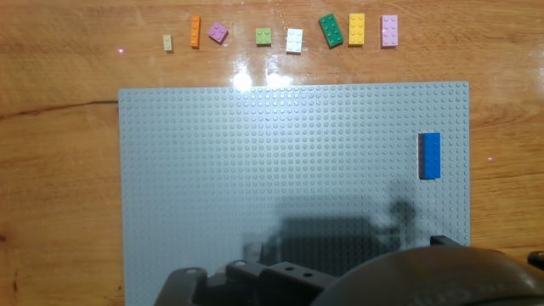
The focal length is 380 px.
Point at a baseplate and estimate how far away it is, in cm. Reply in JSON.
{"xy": [276, 167], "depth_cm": 42.4}
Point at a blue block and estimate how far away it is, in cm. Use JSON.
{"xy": [429, 138], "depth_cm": 40.6}
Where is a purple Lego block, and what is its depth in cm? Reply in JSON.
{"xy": [218, 33], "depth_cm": 41.2}
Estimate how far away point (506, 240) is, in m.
0.43
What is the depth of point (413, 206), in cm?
42.4
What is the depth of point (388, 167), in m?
0.42
